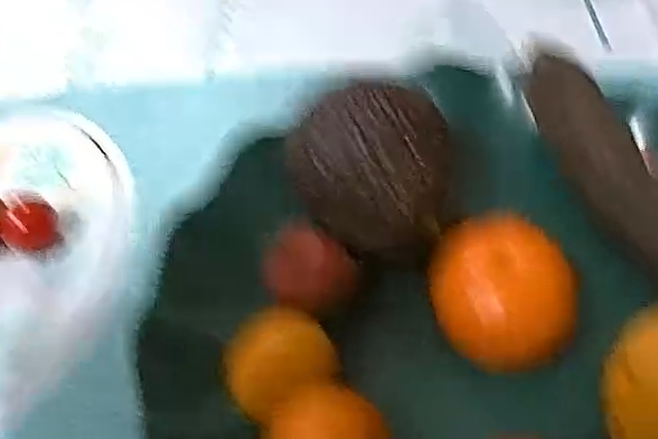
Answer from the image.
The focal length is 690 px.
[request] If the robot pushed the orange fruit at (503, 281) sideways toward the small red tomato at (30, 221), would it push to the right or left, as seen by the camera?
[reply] left
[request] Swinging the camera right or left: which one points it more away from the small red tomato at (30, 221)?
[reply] right
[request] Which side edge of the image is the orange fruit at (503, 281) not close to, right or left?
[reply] left
